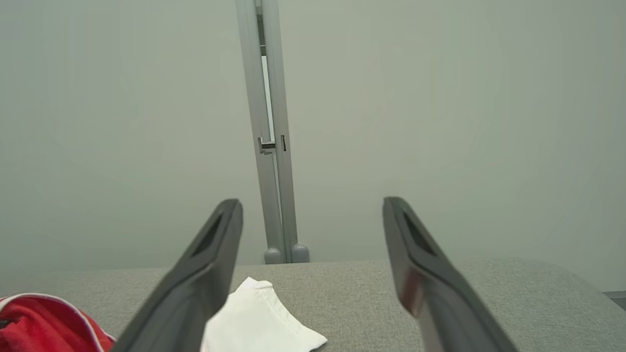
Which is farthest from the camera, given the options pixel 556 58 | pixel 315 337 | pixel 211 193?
pixel 211 193

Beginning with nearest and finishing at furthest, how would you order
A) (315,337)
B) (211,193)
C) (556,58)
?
(315,337)
(556,58)
(211,193)

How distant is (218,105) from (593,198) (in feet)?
2.316

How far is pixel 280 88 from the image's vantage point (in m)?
0.640

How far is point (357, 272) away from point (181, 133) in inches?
16.69

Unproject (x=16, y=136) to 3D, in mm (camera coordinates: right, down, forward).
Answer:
(-576, -78, 663)

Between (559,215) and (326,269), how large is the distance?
19.02 inches

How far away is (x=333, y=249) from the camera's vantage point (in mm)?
739

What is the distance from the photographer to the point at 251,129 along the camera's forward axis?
0.670 metres

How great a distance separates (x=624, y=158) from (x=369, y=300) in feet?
1.819

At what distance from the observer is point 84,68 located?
621mm

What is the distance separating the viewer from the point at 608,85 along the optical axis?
588 mm

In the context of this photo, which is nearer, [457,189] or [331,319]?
[331,319]

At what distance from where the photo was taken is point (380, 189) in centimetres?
68.9

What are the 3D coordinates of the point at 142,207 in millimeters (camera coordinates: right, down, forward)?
(-351, 66, 724)

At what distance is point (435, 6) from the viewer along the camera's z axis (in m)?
0.583

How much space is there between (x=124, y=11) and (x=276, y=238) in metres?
0.503

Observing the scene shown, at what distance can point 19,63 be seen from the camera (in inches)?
24.14

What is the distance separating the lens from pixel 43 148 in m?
0.673

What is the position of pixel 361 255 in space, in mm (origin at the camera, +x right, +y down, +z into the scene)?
(102, 164, 735)

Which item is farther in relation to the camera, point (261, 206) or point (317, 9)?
point (261, 206)

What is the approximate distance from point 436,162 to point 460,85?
0.138 meters
